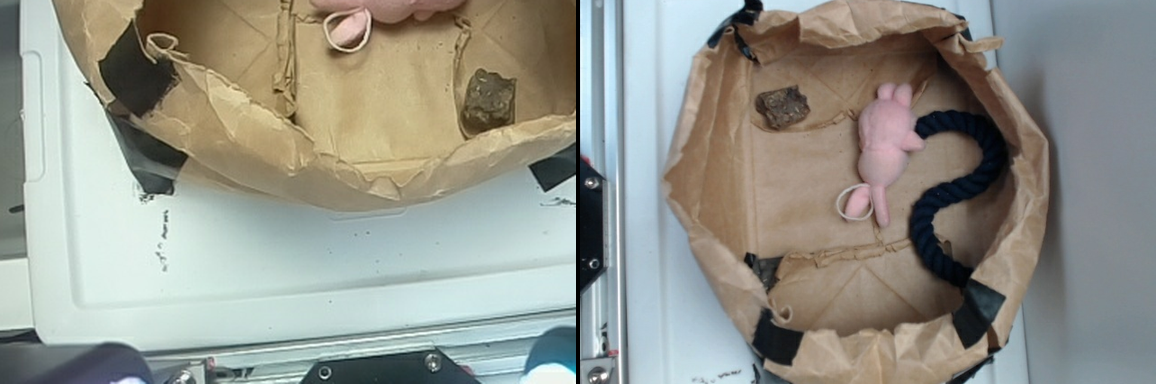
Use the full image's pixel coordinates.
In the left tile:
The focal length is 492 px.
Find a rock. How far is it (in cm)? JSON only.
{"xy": [487, 101], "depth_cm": 27.6}
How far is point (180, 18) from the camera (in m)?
0.305
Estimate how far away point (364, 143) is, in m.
0.296
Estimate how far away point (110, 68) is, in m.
0.179
